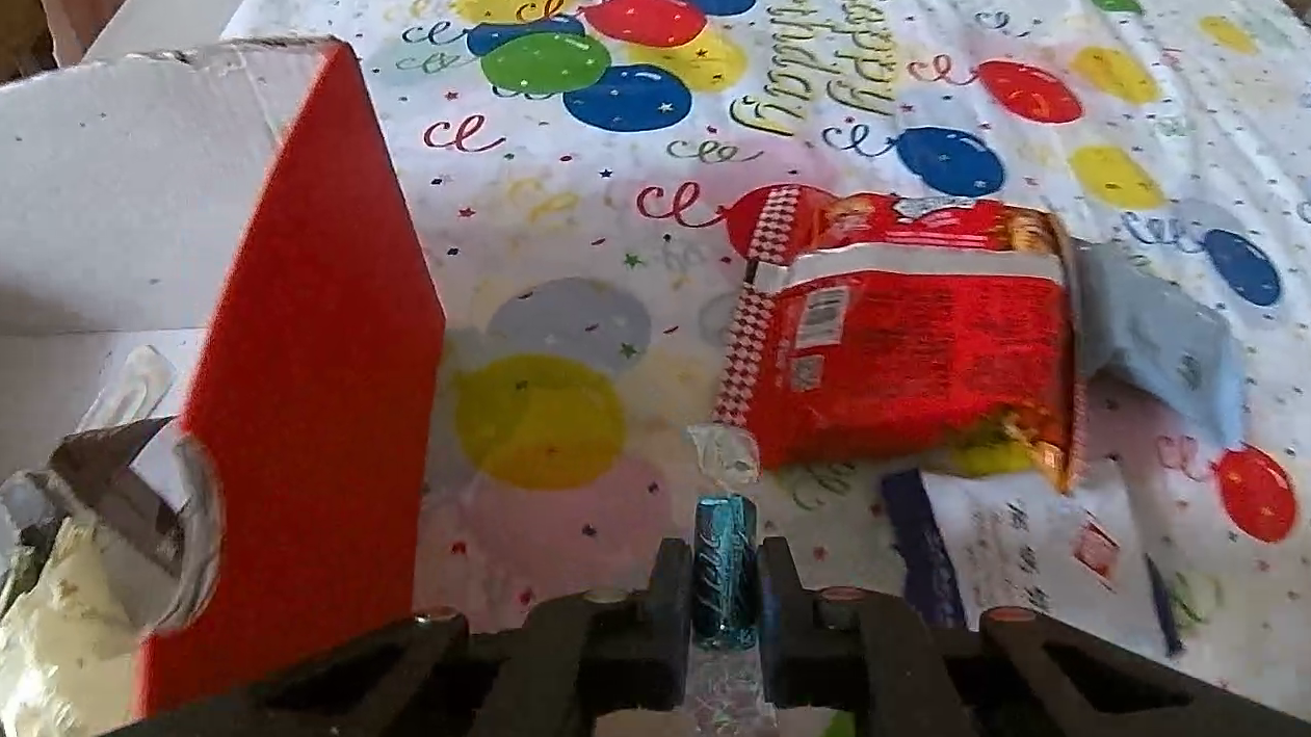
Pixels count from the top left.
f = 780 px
Q1. Imagine someone sliding the red packet @ [888, 324] over to the pale blue biscuit packet @ [1148, 334]. Right or left, in the image? Return JSON.
A1. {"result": "right"}

Q2. Hey, can you tell me if the red packet @ [888, 324] is narrower than 4cm? Return JSON.
A2. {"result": false}

